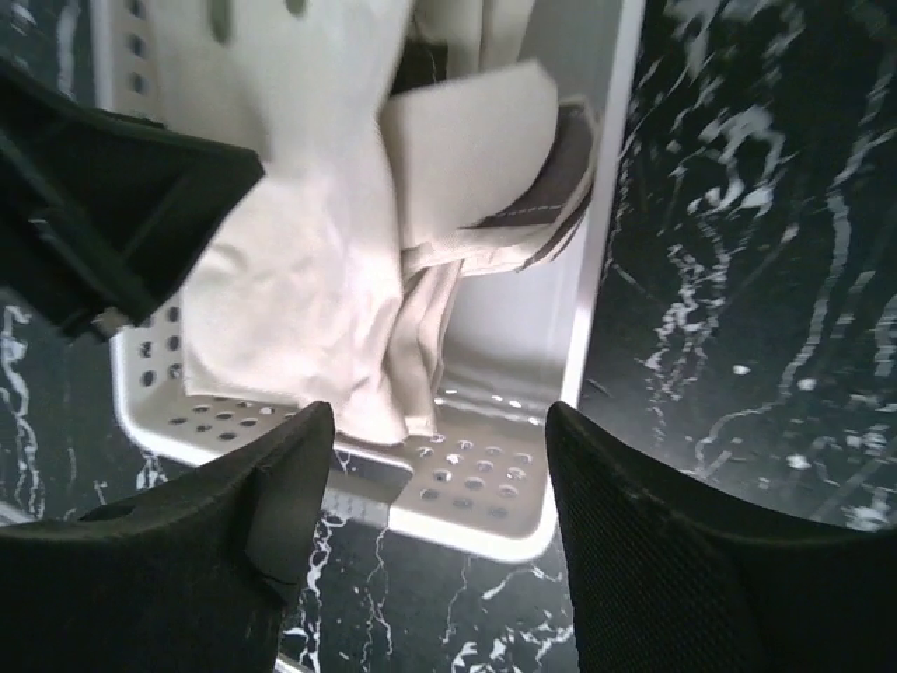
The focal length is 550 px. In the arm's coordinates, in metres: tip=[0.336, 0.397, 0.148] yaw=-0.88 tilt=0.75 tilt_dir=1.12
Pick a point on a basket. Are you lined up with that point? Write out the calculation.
Basket: pixel (471, 491)
Where the gripper would land if it went straight down: (540, 335)
Offset right in the image ≈ -0.015 m
Offset up in the image ≈ -0.059 m
Image right, in the arm's axes = (cos(yaw), sin(yaw)) = (cos(-0.88), sin(-0.88)) = (0.637, -0.771)
Image up, in the arm's axes = (-sin(yaw), cos(yaw)) = (0.771, 0.637)
Move = offset right · image right + offset up · image up = -0.015 · (0.637, -0.771) + (-0.059) · (0.771, 0.637) = (-0.055, -0.026) m
Goal = tip + move = (0.336, 0.397) + (-0.055, -0.026) = (0.281, 0.371) m
Length of the move = √((-0.055)² + (-0.026)²) = 0.061 m
Lined up (within 0.02 m)? 0.061 ≥ 0.02, so no
